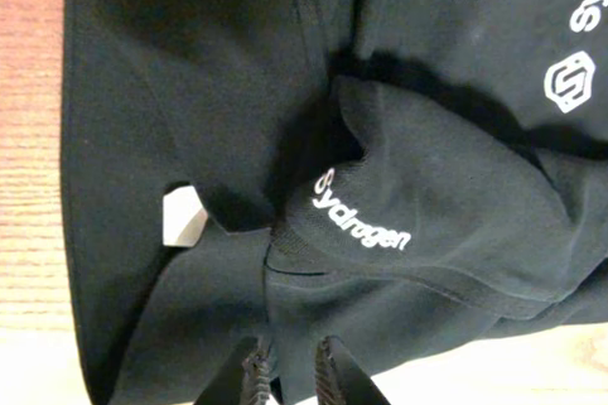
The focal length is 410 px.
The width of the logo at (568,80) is 0.9 inches.
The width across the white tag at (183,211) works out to 0.7 inches.
